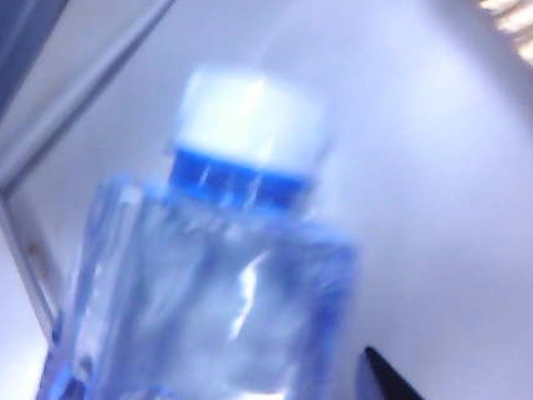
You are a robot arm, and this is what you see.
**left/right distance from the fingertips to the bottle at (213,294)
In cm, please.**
right by 1.0

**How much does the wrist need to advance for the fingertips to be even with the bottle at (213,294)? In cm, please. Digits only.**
2.6

